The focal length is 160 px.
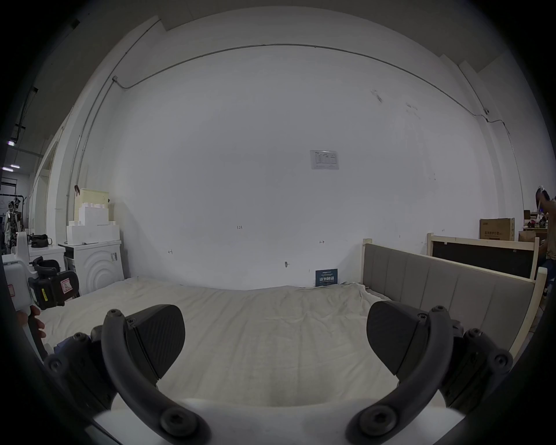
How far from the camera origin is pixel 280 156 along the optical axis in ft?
3.972

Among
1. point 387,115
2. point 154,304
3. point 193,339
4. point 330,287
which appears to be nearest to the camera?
point 193,339

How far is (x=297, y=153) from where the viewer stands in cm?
121.0

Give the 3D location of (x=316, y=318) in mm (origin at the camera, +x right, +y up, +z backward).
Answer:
(186, -468, -706)

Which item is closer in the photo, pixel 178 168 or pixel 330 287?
pixel 330 287

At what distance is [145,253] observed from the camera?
1213 mm

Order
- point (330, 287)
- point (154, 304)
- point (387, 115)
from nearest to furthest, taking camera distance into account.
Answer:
1. point (154, 304)
2. point (330, 287)
3. point (387, 115)

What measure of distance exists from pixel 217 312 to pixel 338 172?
1276mm

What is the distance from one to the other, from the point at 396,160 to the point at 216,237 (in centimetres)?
171.5

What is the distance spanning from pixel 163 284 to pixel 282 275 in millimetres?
993

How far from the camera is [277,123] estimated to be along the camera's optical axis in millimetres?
1210

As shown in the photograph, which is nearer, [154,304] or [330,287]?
[154,304]

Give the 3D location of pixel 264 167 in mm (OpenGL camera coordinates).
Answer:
(-109, 428, -1211)

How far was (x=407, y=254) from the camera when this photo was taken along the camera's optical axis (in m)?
0.637

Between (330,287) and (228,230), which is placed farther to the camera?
(228,230)

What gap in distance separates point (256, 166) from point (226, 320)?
1.057m

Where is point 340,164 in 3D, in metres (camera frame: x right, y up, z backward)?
(0.499, 0.464, -1.207)

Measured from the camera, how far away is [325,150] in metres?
1.208

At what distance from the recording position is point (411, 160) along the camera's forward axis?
1.189 m

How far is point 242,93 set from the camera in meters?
1.215

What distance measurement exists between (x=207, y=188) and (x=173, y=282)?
0.866 meters

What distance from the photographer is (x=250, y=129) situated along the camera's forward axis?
1212 millimetres

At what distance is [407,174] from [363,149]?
513mm
